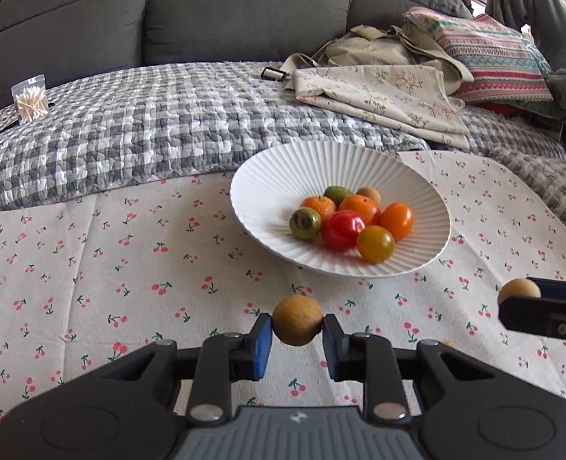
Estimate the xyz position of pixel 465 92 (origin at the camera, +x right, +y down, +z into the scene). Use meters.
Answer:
(0.394, -0.310, 0.551)

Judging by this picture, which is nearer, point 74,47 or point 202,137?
point 202,137

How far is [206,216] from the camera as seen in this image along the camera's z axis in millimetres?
310

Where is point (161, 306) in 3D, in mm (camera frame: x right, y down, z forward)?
(-97, 59, 228)

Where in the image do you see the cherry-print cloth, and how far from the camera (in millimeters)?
(114, 276), 246 millimeters

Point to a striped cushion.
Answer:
(494,63)

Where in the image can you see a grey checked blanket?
[135,126]

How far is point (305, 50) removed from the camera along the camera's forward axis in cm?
74.1

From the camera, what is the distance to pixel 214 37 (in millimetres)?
687

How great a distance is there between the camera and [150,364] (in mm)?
81

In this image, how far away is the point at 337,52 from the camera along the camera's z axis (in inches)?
25.72

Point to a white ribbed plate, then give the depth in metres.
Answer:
(268,184), 0.316 metres

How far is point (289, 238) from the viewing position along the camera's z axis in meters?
0.262

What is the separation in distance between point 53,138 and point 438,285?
19.29 inches

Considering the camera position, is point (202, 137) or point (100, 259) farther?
point (202, 137)

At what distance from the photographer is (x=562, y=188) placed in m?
0.337

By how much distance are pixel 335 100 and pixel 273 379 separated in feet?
1.286

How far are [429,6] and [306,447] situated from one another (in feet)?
3.938

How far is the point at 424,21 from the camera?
602mm

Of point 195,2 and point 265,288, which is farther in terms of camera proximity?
point 195,2

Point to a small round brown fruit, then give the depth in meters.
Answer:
[298,320], 0.139 meters

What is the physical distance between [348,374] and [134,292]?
0.203 m
